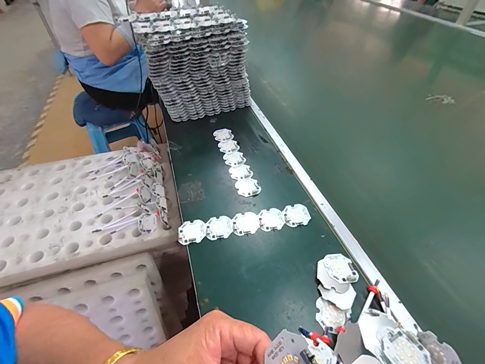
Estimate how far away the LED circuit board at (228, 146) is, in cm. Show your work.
Edges: (218, 148), (238, 144)
True size ≈ 4.9 cm
Size in the image = sqrt((238 - 218)^2 + (148 - 144)^2) = 20 px
Focal length ≈ 250 px
Depth = focal length * true size / size in the image = 250 * 4.9 / 20 = 61.2 cm
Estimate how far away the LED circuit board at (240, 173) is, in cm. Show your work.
Edges: (230, 176), (252, 172)
True size ≈ 4.9 cm
Size in the image = sqrt((252 - 230)^2 + (176 - 172)^2) = 22 px
Depth = focal length * true size / size in the image = 250 * 4.9 / 22 = 55.7 cm
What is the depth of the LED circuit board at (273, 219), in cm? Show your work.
Edges: (259, 220), (285, 220)
True size ≈ 4.7 cm
Size in the image = 285 - 259 = 26 px
Depth = focal length * true size / size in the image = 250 * 4.7 / 26 = 45.2 cm
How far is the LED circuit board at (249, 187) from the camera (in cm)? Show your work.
Edges: (235, 187), (261, 187)
True size ≈ 5.3 cm
Size in the image = 261 - 235 = 26 px
Depth = focal length * true size / size in the image = 250 * 5.3 / 26 = 51.0 cm
